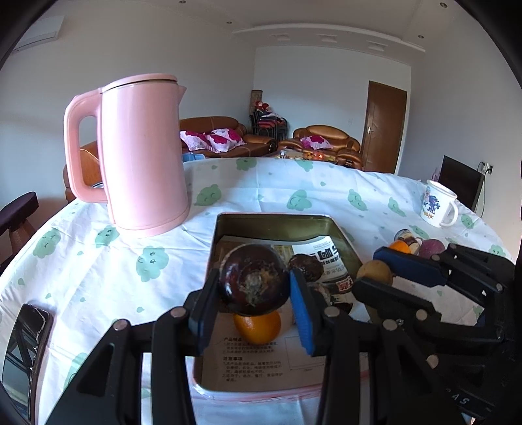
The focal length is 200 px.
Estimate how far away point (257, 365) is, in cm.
12.9
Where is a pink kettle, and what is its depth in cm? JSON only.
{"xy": [144, 192], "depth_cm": 24.1}
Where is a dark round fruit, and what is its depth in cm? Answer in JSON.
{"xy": [254, 283], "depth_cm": 10.1}
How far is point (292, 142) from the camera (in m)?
3.259
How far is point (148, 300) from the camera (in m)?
0.171
